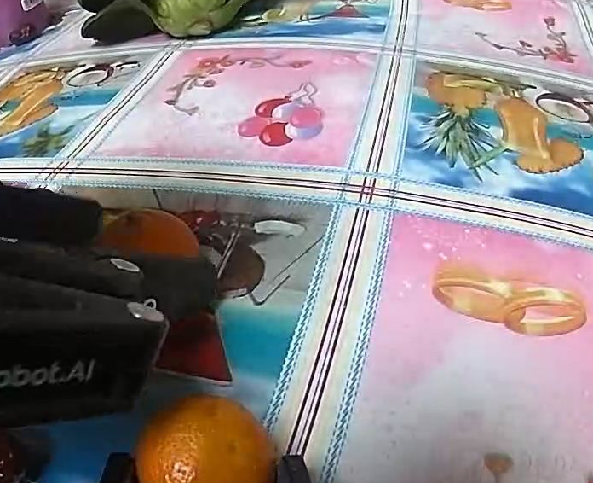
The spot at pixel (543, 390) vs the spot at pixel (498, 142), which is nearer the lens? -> spot at pixel (543, 390)
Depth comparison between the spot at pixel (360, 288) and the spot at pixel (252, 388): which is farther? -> spot at pixel (360, 288)
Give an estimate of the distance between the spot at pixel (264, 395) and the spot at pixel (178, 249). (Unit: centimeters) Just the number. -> 5.0
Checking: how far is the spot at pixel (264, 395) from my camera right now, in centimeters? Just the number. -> 14.0
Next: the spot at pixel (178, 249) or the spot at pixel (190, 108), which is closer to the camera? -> spot at pixel (178, 249)
